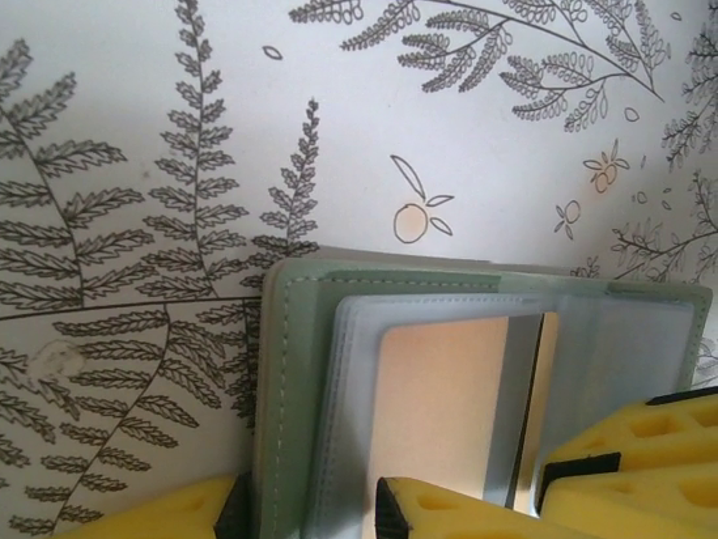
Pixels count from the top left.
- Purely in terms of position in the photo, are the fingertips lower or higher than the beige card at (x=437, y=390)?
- lower
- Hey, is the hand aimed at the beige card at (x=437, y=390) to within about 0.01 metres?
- no
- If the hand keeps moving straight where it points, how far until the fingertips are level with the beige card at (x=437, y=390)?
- 2.1 centimetres
